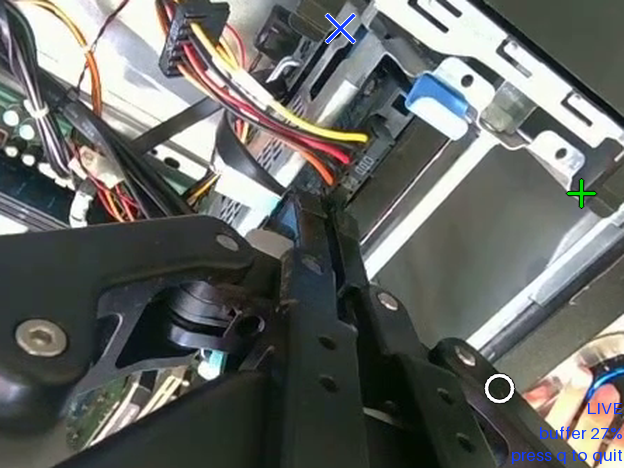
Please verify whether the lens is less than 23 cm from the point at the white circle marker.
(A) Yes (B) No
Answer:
(A) Yes
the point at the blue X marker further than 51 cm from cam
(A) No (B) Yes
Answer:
(A) No
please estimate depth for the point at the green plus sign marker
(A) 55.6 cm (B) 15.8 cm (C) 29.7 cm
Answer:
(B) 15.8 cm
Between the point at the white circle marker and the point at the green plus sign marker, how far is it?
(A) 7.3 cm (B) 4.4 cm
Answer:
(A) 7.3 cm
